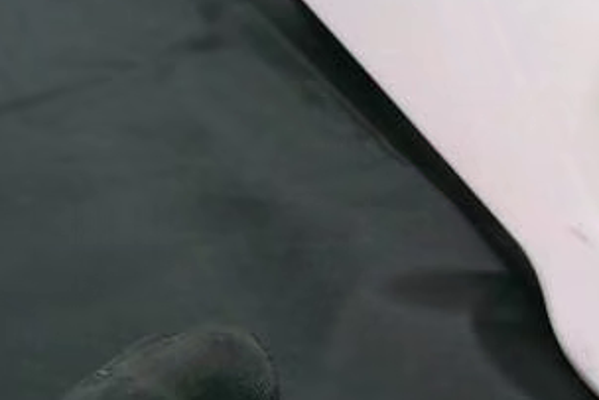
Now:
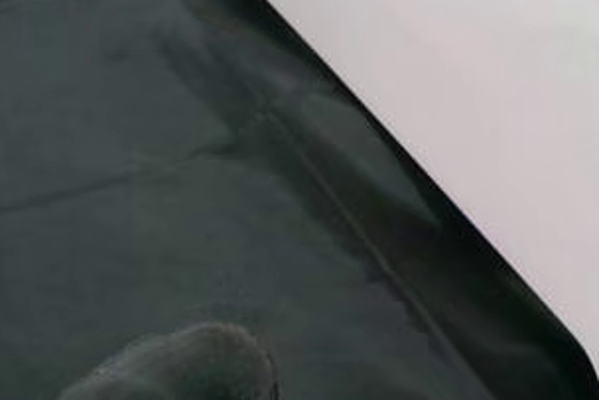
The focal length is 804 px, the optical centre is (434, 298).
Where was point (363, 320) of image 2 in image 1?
[375, 203]
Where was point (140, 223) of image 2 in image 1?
[128, 121]
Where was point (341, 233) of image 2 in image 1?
[339, 121]
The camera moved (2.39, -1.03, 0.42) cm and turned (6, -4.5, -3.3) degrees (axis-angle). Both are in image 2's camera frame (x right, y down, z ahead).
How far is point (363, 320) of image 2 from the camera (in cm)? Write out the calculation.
Same point in image 1: (375, 203)
Lens distortion: small
With the camera's turn undone = (375, 203) rotated by (-6, 4.5, 3.3) degrees = (442, 286)
Shift in x = 442 - 363 = 79 px
Pixels from centre = 442 - 434 = 8 px
Depth = (focal length * move right - pixels from centre * move ahead) / shift = (804 * 2.39 - 8 * 0.42) / 79 = (1921.56 - 3.36) / 79 = 1918.2 / 79 = 24.3 cm
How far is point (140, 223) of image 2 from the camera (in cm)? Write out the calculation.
Same point in image 1: (128, 121)
Lens distortion: small
With the camera's turn undone = (128, 121) rotated by (-6, 4.5, 3.3) degrees = (211, 196)
Shift in x = 211 - 140 = 71 px
Pixels from centre = 211 - 434 = -223 px
Depth = (focal length * move right - pixels from centre * move ahead) / shift = (804 * 2.39 - (-223) * 0.42) / 71 = (1921.56 - (-93.66)) / 71 = 2015.22 / 71 = 28.4 cm
